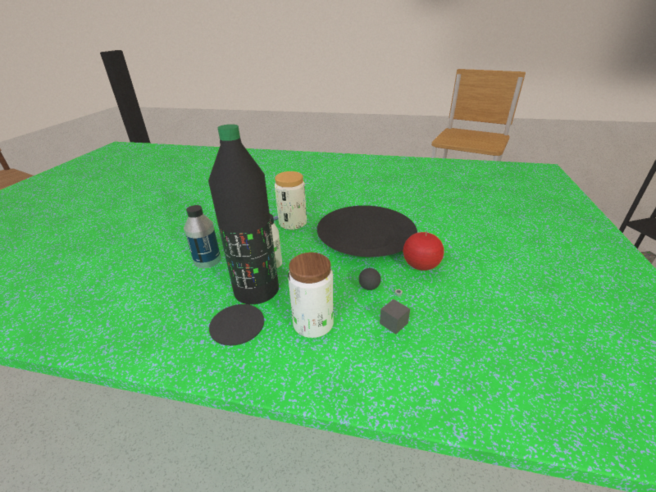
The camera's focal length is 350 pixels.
> Quick one: how much further out is the point at (238, 292) than the bottle @ (243, 219)?
9.1 cm, approximately.
> I'm wondering how far the plate @ (366, 230) is from the cube @ (394, 316).
Somewhere around 32.1 cm.
> is the plate @ (366, 230) nearer to camera compared to the jar @ (311, 293)
no
> How long would a straight line from the point at (612, 248) to the bottle @ (243, 219) be?
That's roughly 79.9 cm.
